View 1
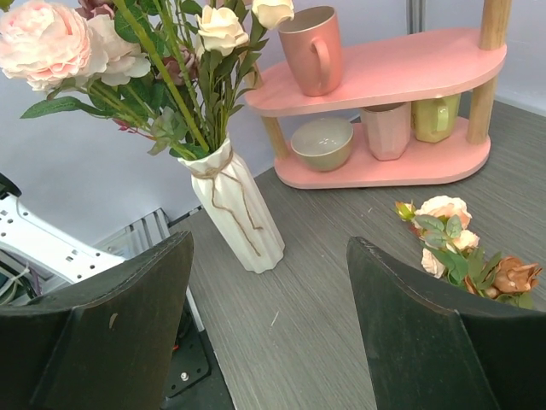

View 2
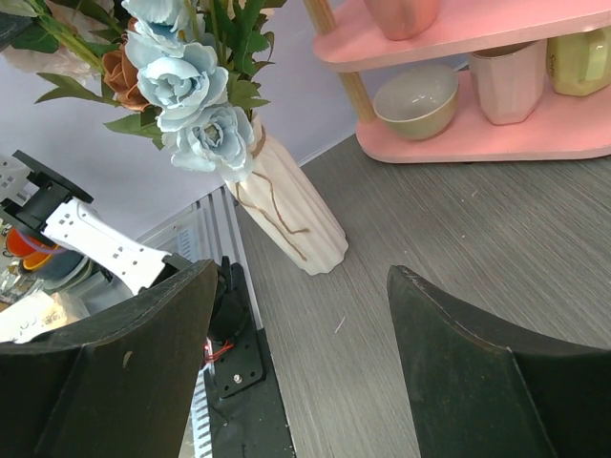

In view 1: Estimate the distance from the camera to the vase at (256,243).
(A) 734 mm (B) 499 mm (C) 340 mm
(B)
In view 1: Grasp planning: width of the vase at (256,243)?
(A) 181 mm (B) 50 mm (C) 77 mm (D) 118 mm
(C)
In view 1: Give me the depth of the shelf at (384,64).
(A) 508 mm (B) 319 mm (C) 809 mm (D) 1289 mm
(A)
